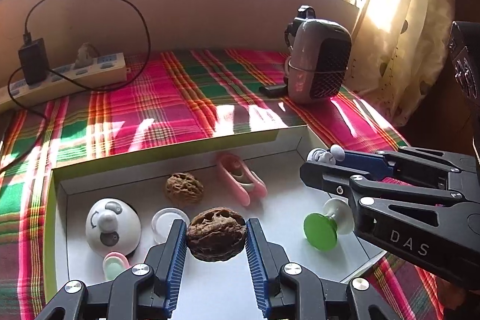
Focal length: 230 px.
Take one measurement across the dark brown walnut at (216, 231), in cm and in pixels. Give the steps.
Actual size ≈ 2.8 cm
Edges: (215, 207), (218, 261)
Apparent size = √((218 - 215)² + (261 - 207)²) = 54 px
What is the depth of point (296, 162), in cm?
22.9
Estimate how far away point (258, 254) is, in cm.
8.9
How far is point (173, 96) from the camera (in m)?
0.29
